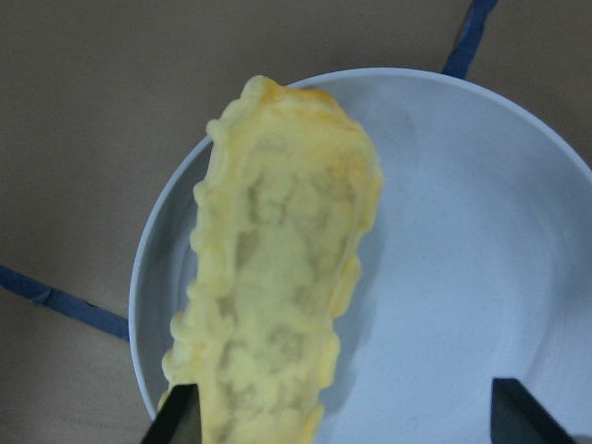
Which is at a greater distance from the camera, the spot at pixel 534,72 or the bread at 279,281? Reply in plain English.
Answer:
Measured from the camera, the farther of the spot at pixel 534,72 and the bread at 279,281 is the spot at pixel 534,72.
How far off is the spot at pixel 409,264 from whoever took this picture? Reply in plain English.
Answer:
The camera depth at the spot at pixel 409,264 is 0.210 metres.
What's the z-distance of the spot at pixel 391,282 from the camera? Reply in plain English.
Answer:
The spot at pixel 391,282 is at a depth of 0.211 metres.
